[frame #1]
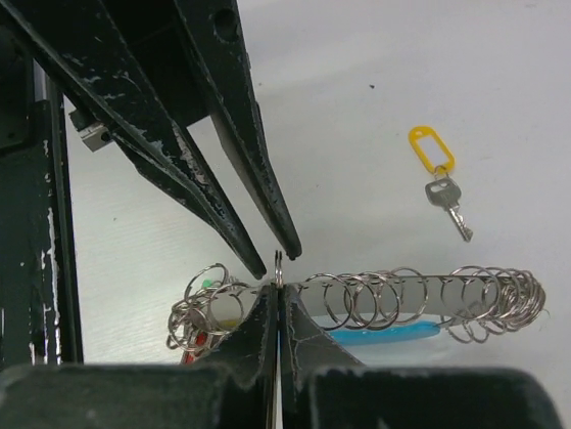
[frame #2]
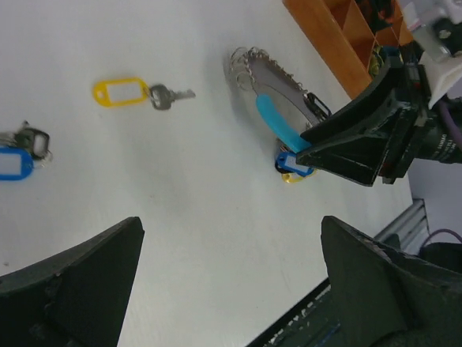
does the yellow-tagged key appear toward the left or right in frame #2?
Left.
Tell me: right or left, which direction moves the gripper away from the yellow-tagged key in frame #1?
Left.
